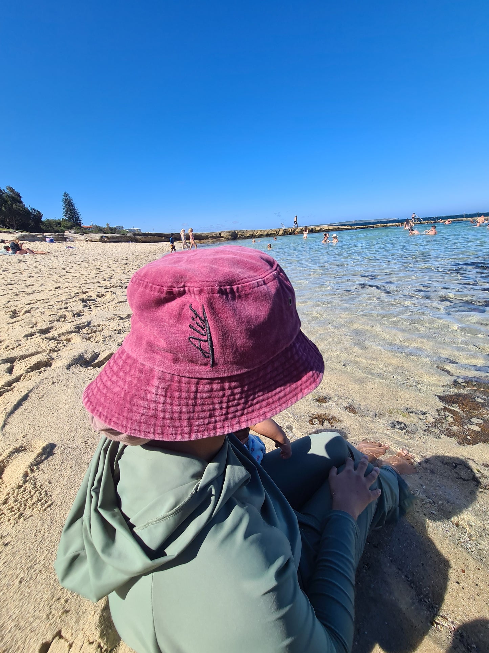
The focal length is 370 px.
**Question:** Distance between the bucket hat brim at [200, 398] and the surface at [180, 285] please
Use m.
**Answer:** Roughly 0.141 m

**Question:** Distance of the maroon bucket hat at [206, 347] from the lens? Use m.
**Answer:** Roughly 0.454 m

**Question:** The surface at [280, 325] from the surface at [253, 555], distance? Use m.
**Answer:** Roughly 0.273 m

